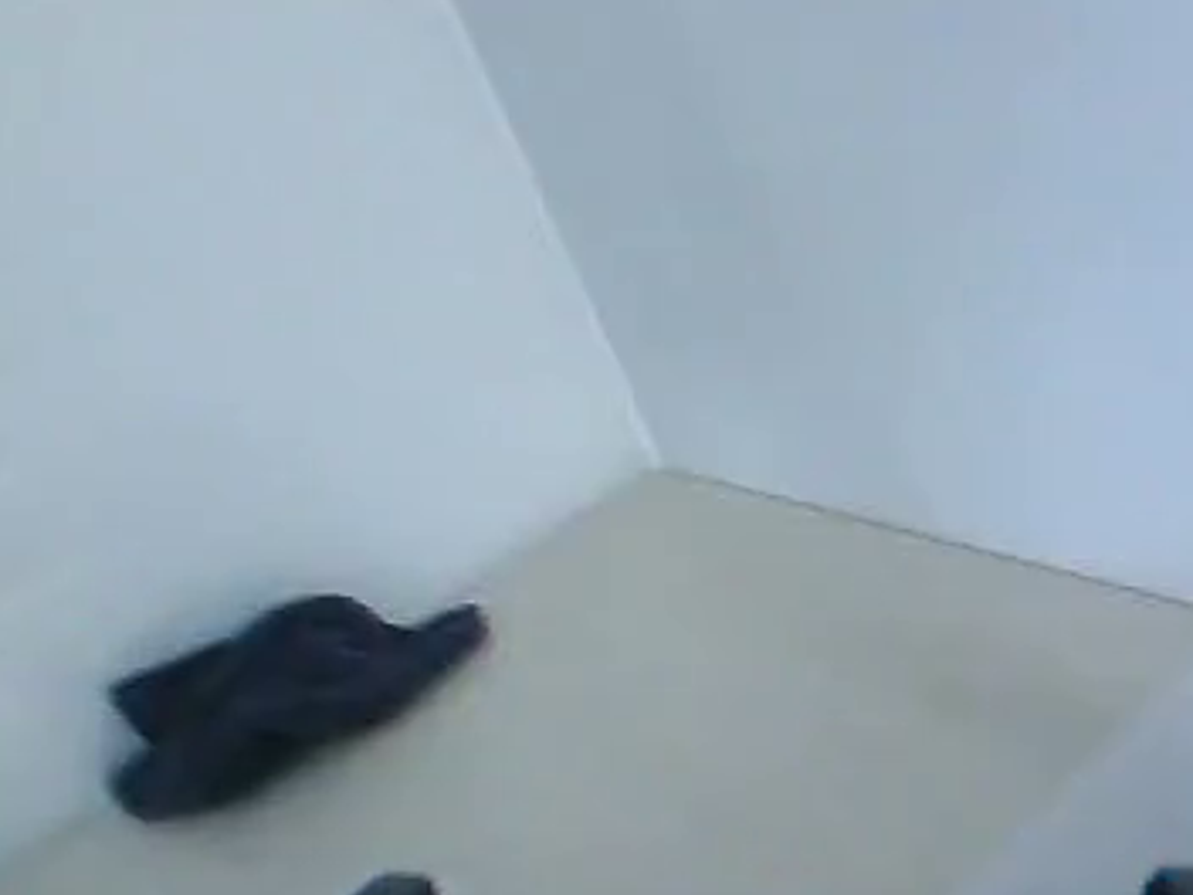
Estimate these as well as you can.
How long would the dark cloth at (320, 669) be if I held it up to a ruler?
=> Best guess, 19.3 cm.
